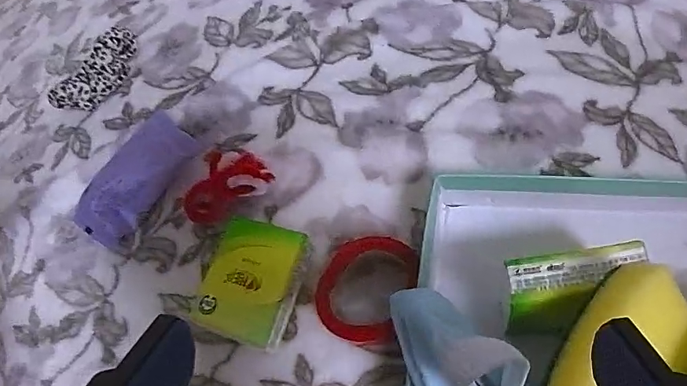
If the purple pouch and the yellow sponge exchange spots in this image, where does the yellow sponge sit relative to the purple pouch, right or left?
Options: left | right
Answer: left
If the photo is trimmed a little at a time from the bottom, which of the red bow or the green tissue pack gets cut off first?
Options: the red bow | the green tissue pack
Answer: the green tissue pack
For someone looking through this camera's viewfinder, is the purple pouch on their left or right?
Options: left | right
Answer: left
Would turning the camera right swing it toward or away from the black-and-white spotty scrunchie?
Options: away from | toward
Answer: away from
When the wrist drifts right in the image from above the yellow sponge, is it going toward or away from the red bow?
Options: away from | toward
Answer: away from
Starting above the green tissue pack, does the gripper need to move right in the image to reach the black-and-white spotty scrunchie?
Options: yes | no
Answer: no
